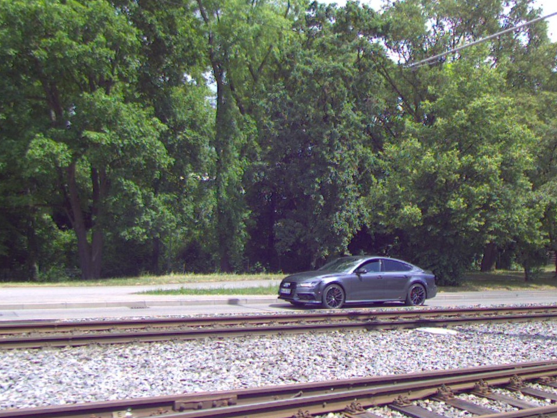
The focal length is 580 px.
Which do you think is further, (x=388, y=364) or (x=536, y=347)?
(x=536, y=347)

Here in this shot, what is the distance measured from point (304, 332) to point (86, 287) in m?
10.3

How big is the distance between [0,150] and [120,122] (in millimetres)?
4599

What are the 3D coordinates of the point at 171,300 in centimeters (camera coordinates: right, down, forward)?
(-291, 238, 1558)

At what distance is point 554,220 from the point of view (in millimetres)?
26186

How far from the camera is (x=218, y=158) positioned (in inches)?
1197

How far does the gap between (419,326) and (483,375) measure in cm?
412

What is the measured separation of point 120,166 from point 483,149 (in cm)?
1406

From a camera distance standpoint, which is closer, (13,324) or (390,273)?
(13,324)

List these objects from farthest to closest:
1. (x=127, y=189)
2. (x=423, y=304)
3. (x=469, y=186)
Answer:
(x=469, y=186), (x=127, y=189), (x=423, y=304)

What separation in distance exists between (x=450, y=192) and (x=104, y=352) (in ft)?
58.7

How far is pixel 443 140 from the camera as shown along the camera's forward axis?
990 inches

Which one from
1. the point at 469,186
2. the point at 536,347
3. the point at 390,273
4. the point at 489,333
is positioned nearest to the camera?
the point at 536,347

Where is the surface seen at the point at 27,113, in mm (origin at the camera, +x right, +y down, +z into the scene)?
(-8480, -3054, 19679)

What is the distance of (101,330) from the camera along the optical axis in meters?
8.70

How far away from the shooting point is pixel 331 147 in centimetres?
2869

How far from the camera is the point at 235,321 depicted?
36.5ft

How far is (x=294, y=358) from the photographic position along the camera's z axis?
7.68 metres

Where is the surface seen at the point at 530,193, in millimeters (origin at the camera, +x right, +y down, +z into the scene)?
(10792, -637, 25131)

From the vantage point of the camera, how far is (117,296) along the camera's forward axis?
1498 centimetres

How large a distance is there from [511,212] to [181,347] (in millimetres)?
18329

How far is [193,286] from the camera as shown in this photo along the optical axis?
1823cm

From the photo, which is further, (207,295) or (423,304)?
(207,295)
